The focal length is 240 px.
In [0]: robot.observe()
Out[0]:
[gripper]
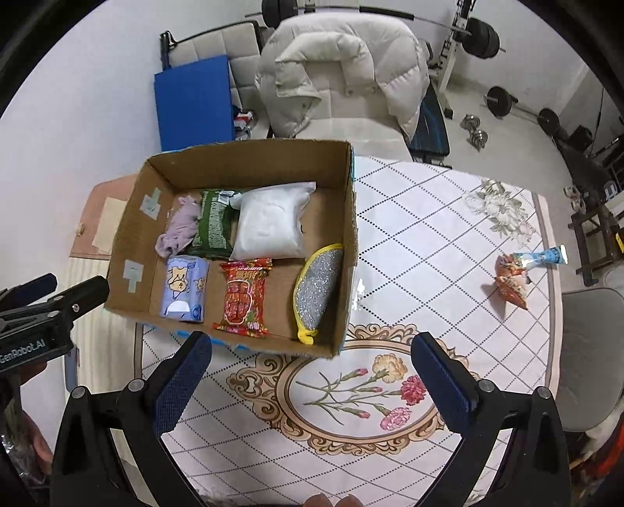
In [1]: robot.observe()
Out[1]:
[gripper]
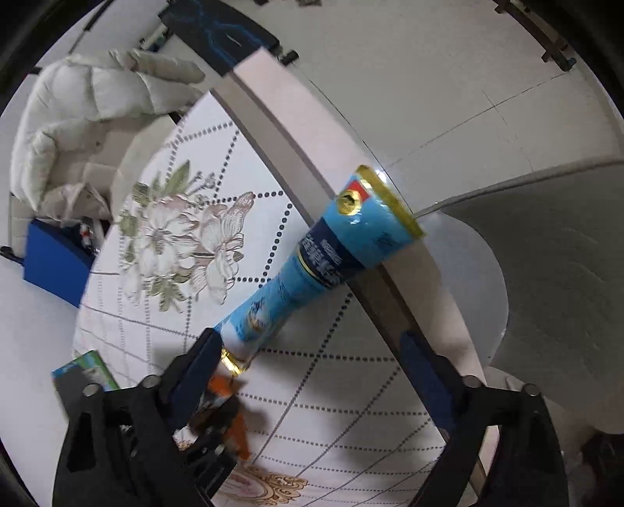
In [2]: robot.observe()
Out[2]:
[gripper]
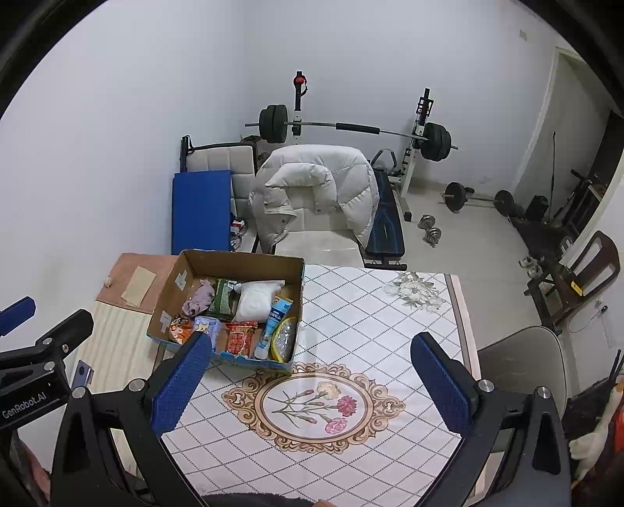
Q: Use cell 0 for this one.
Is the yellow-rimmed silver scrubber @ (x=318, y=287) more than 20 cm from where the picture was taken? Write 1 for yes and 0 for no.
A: 1
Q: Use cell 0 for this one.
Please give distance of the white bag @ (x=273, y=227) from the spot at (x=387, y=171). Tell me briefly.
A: The distance is about 22.4 cm.
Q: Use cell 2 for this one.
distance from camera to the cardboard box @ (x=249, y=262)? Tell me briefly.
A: Maybe 58.6 cm.
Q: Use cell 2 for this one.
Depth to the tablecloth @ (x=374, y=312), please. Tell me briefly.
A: It's 59.9 cm away.
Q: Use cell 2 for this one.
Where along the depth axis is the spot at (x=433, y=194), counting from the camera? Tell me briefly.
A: About 220.8 cm from the camera.
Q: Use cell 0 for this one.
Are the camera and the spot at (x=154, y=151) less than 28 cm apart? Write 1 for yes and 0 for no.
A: 0
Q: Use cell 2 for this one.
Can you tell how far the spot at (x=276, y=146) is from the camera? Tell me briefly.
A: Maybe 185.0 cm.
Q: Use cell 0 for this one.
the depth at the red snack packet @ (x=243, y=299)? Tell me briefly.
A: Maybe 30.0 cm.
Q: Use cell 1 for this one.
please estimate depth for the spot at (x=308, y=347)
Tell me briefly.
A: Approximately 16.9 cm.
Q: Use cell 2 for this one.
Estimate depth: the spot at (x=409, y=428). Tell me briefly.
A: The depth is 41.1 cm.
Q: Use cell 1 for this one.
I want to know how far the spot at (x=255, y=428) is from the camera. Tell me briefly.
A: I'd say 21.0 cm.
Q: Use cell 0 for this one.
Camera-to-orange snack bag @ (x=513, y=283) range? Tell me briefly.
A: Approximately 26.7 cm.
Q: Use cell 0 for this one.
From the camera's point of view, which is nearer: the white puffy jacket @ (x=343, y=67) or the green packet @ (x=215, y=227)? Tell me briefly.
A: The green packet is nearer the lens.
